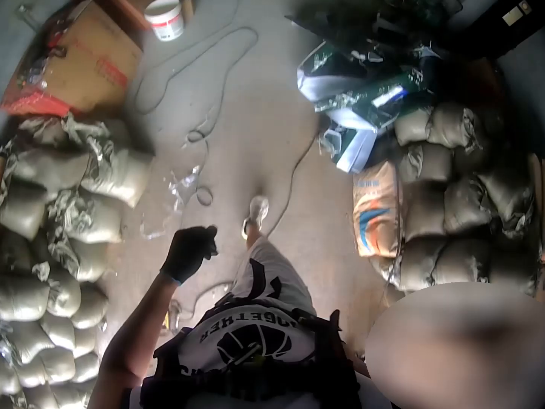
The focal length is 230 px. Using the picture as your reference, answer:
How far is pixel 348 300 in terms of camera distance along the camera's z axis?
4.682 feet

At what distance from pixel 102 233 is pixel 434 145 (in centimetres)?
218.2

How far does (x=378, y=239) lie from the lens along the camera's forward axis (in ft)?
4.108

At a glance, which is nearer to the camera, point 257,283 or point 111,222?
point 257,283

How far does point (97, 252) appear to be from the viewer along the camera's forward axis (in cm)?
116.4

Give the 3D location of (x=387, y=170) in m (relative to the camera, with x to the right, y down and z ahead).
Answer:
(0.692, -0.205, 1.262)

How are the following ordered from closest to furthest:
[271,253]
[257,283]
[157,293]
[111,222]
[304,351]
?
1. [304,351]
2. [157,293]
3. [257,283]
4. [271,253]
5. [111,222]

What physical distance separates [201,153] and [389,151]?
1194 mm

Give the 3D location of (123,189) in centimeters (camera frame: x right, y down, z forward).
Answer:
(-90.7, -9.8, 120.8)

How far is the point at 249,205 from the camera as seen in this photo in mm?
1420

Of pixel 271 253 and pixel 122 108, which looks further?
pixel 122 108

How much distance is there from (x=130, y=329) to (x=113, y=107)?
1.480 meters

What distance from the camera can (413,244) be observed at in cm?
119.8

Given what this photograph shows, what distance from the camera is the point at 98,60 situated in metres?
0.956

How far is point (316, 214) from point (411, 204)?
62.9 centimetres

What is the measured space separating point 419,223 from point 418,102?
749 mm

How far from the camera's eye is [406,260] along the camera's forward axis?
1190mm

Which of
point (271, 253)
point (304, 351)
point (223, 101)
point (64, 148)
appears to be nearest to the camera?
point (304, 351)

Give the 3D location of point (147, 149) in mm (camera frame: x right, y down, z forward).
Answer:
(-839, -384, 1380)

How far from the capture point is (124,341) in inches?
12.65

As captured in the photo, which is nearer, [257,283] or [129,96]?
[257,283]

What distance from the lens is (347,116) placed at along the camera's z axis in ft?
4.492

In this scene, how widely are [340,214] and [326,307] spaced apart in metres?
0.618
